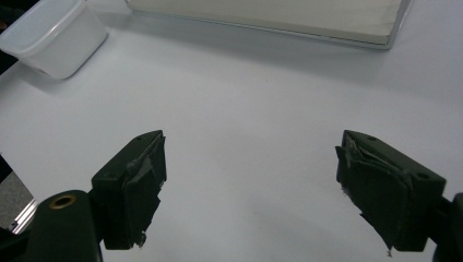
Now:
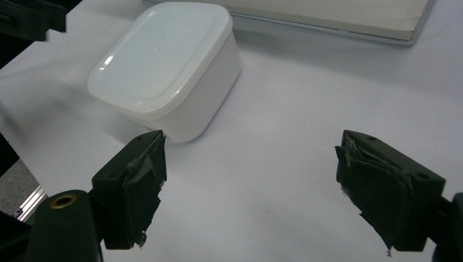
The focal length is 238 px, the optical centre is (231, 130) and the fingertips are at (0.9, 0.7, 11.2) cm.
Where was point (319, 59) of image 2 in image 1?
[301, 63]
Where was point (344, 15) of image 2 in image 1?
[323, 22]
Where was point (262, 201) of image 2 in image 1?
[257, 202]
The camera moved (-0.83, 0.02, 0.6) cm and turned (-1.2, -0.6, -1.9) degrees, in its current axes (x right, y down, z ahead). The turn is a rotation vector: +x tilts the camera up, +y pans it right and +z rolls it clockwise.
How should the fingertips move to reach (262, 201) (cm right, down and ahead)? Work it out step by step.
Match in image 1: (257, 202)
Lens distortion: small
Without the rotation = (257, 202) rotated by (1.2, 0.6, 1.9) degrees = (257, 198)
Shift in x = 257 − 262 = -5 px, too small to triangulate
Depth ≈ 18.1 cm
Right of the camera = (x − centre x) × depth ÷ focal length = (262 − 231) × 18.1 ÷ 238 = 2.4 cm
Down from the camera = (y − centre y) × depth ÷ focal length = (201 − 130) × 18.1 ÷ 238 = 5.4 cm
Offset = (right, down, depth) − fingertips = (2.4, 5.4, 18.1) − (0.9, 0.7, 11.2) = (1.5, 4.7, 6.9) cm
Would the fingertips close on that exact spot? no
